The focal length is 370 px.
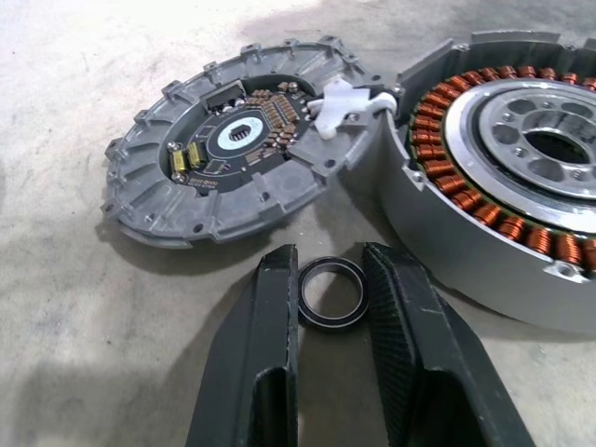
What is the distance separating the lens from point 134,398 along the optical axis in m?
0.086

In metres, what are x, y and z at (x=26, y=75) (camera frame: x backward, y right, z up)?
(-0.165, -0.126, 0.070)

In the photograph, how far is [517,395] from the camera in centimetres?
8.1

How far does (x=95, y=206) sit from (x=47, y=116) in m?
0.060

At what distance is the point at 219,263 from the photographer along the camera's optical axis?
0.105m

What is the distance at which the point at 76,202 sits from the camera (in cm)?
12.1

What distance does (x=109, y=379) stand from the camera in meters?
0.089

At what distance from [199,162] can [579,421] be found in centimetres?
11.6

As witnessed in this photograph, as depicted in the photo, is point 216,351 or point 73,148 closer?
point 216,351

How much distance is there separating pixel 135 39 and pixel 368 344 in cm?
18.0

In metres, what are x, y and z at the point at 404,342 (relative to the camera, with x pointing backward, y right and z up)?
(-0.063, 0.019, -0.020)

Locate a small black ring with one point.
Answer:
(331, 293)

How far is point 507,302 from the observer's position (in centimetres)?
8.6

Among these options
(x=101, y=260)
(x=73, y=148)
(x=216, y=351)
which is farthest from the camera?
(x=73, y=148)

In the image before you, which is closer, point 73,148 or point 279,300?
point 279,300

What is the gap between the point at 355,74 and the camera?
112 millimetres

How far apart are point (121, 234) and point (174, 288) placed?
27 mm

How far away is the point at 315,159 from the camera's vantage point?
0.094 metres
